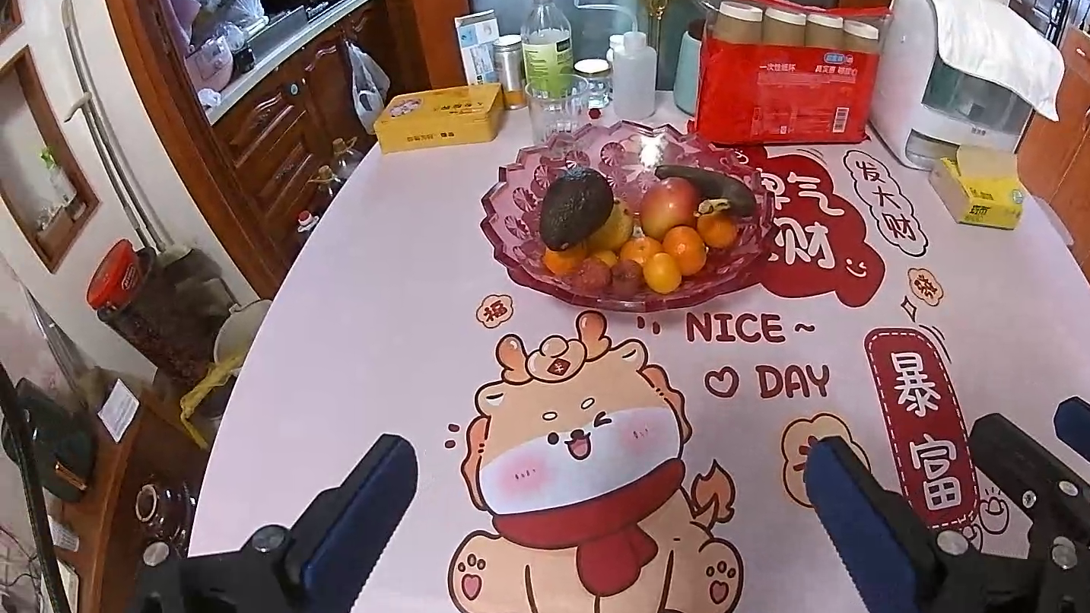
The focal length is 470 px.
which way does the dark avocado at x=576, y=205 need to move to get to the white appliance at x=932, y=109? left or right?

right

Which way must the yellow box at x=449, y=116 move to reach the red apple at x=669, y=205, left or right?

right

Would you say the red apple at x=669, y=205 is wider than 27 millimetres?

yes

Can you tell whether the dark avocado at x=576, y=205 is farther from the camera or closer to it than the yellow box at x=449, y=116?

closer

